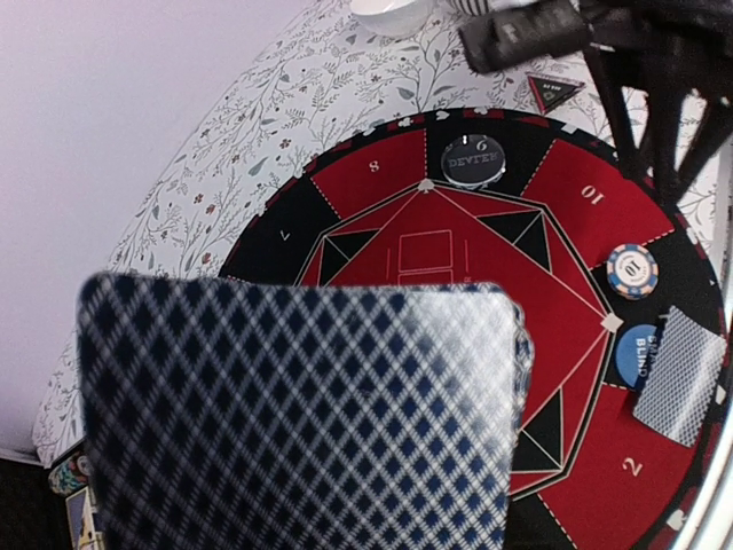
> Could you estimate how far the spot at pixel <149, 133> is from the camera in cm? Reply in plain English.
The spot at pixel <149, 133> has a depth from the camera of 52.4 cm.
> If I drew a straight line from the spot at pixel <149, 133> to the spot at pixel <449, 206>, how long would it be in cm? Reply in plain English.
The vector from the spot at pixel <149, 133> to the spot at pixel <449, 206> has a length of 47.9 cm.
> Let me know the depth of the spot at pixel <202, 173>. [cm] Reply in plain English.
The estimated depth of the spot at pixel <202, 173> from the camera is 51.7 cm.
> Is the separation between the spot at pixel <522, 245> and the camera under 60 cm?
Yep
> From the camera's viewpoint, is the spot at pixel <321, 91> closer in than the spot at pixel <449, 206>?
Nope
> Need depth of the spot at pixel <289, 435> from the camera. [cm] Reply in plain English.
The spot at pixel <289, 435> has a depth from the camera of 4.7 cm.
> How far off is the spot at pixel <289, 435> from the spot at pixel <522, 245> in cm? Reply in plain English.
Measured in 3D, the distance from the spot at pixel <522, 245> to the spot at pixel <289, 435> is 28.7 cm.
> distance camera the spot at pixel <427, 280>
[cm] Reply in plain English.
Looking through the camera, the spot at pixel <427, 280> is about 31.7 cm away.
